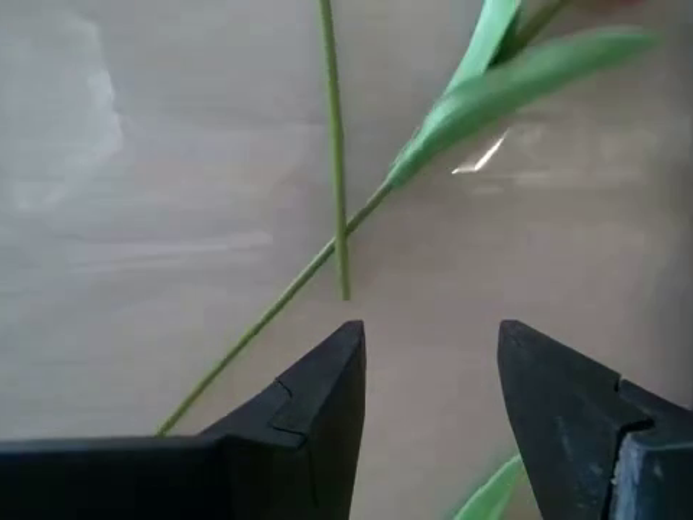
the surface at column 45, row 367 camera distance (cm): 21.7
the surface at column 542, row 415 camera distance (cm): 7.8
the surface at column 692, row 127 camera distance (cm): 17.2
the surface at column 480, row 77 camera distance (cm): 16.2
